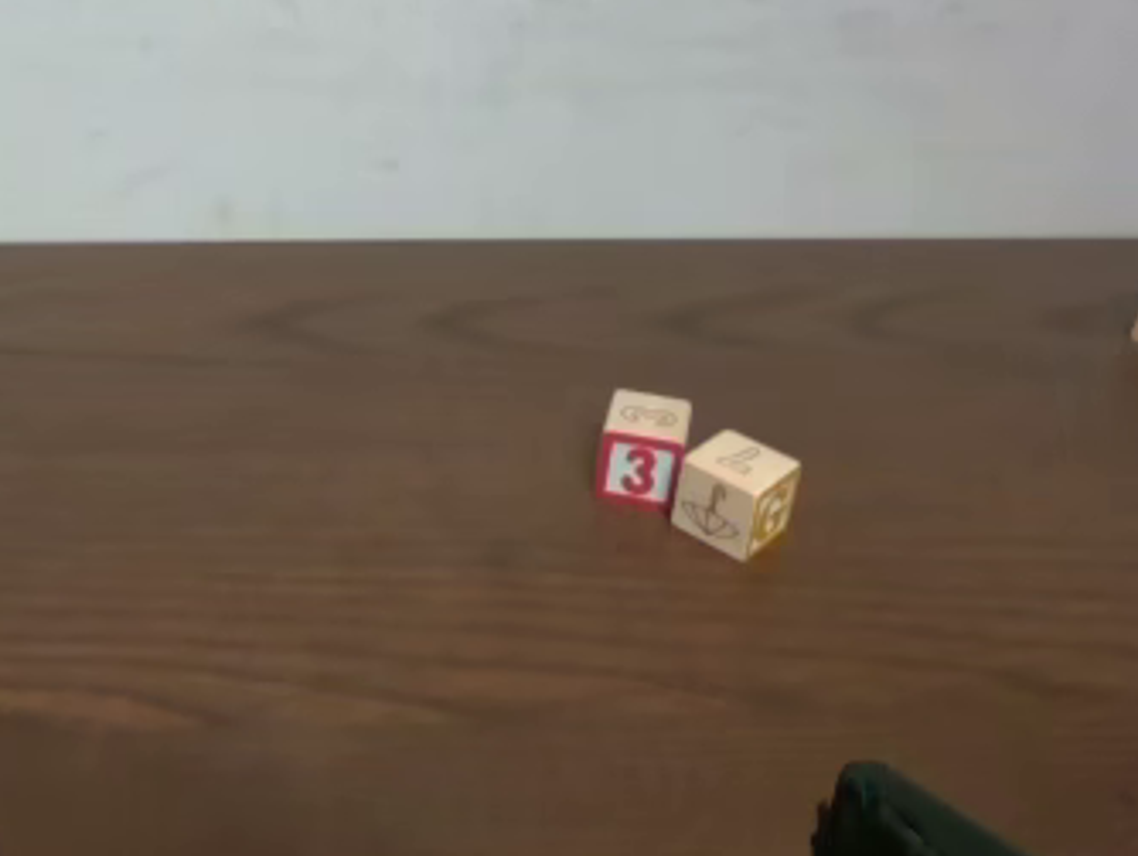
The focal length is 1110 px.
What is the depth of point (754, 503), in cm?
36.7
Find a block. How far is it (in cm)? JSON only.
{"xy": [744, 475], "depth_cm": 37.3}
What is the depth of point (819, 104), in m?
0.58
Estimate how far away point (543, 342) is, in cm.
52.1
